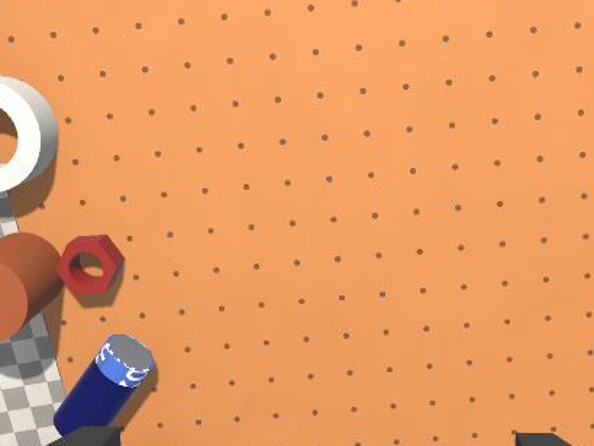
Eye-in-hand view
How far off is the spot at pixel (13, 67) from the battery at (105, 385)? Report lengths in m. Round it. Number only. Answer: 0.16
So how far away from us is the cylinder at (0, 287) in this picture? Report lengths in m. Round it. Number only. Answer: 0.33
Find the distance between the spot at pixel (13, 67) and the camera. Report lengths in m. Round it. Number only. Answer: 0.35
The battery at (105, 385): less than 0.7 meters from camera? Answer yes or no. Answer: Yes
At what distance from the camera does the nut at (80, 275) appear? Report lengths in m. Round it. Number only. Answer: 0.36
